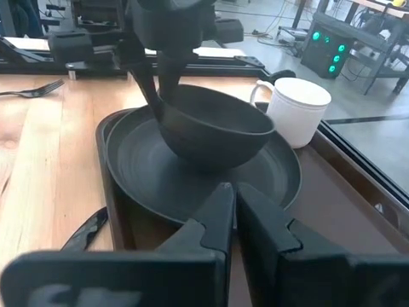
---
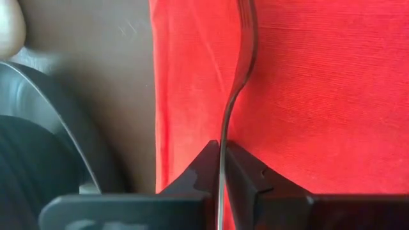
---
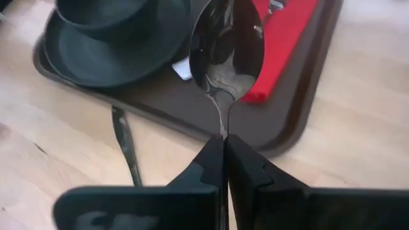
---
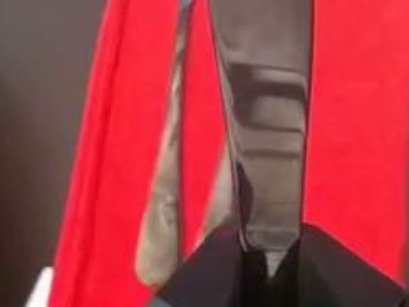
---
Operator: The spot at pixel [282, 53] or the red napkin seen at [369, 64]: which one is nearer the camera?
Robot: the spot at pixel [282, 53]
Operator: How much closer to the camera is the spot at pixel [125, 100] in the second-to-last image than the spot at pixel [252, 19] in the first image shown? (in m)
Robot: 3.747 meters
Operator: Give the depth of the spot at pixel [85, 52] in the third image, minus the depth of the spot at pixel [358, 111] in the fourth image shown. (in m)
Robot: 0.151 meters
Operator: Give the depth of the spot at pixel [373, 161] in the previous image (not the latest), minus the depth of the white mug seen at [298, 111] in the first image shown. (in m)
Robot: -0.153 meters
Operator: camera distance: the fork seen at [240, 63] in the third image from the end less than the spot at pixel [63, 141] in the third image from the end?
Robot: yes
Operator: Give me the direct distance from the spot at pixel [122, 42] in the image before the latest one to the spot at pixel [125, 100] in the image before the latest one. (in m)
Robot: about 0.087 meters
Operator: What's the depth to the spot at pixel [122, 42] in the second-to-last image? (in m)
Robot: about 0.315 meters
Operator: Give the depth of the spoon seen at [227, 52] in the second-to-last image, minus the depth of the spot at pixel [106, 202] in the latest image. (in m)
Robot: -0.098 meters
